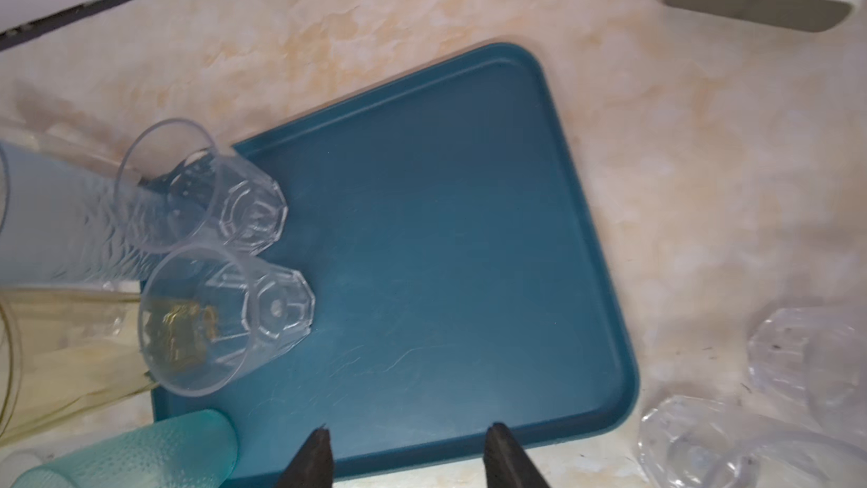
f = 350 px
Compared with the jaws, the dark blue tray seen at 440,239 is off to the right.
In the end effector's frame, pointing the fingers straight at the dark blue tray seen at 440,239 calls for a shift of 2.3 centimeters right and 3.2 centimeters down.
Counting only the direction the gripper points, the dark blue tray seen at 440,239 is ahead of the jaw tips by 19.0 centimeters.
